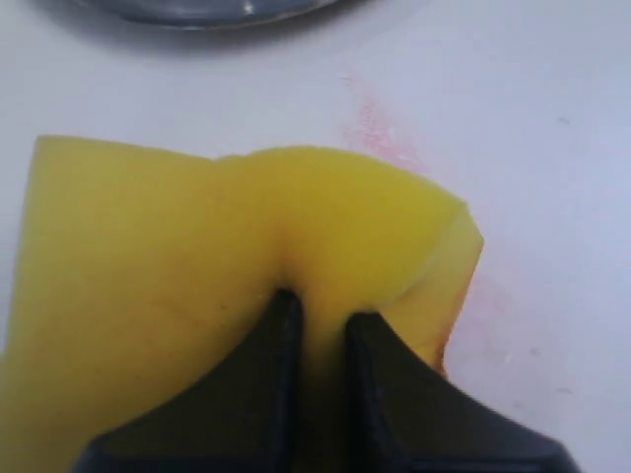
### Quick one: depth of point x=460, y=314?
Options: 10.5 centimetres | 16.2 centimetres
16.2 centimetres

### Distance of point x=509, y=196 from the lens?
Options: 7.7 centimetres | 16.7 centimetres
16.7 centimetres

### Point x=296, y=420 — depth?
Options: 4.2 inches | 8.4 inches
4.2 inches

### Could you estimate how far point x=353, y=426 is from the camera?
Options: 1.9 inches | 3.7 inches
3.7 inches

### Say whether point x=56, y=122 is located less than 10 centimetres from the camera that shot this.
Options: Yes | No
No

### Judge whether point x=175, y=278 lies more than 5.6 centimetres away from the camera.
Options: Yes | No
Yes

